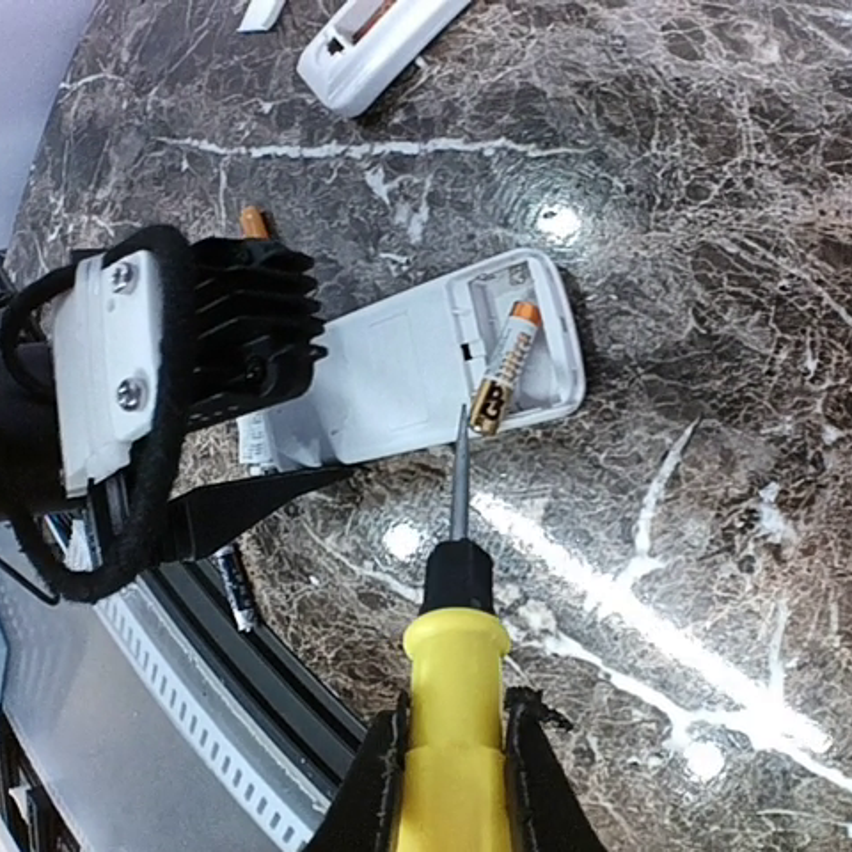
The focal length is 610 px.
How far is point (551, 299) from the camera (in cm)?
18.5
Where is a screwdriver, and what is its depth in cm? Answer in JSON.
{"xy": [453, 812], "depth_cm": 6.4}
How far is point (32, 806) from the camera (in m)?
0.48
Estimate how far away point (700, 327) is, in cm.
17.0
